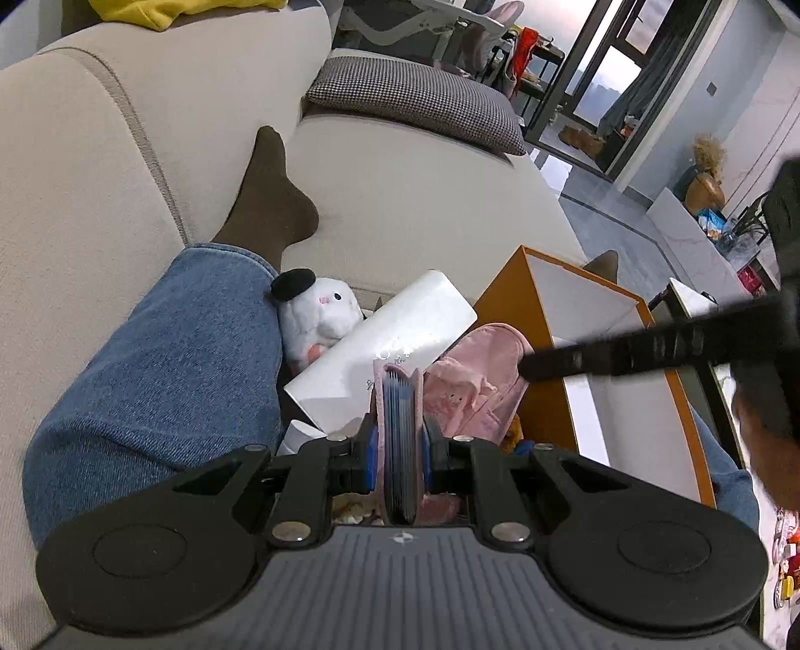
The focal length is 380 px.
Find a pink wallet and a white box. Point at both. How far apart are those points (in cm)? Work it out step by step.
Pink wallet: pixel (399, 445), depth ≈ 13.3 cm
White box: pixel (385, 345), depth ≈ 27.2 cm
Difference in the image plane ≈ 3.7 cm
Depth difference = 27.2 − 13.3 = 13.9 cm
Total distance = √(difference in the image plane² + depth difference²) = √(3.7² + 13.9²) = 14.4 cm
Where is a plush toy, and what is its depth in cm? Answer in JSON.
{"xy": [320, 315], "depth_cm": 29.1}
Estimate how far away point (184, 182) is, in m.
0.320
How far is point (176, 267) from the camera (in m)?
0.278
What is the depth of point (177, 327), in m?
0.217
